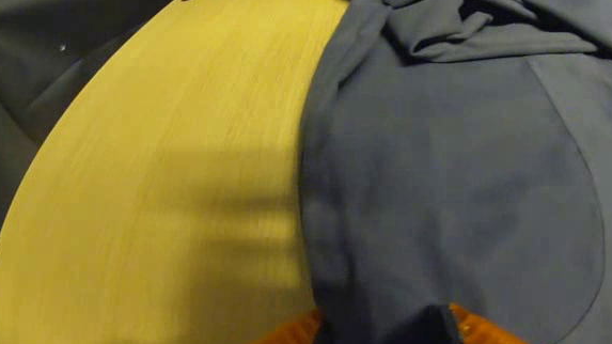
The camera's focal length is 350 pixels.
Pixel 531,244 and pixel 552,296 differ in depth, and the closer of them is pixel 552,296.
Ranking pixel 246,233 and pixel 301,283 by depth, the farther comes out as pixel 246,233.
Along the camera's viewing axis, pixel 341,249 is 164 mm out.
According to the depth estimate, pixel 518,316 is 120 mm from the camera.
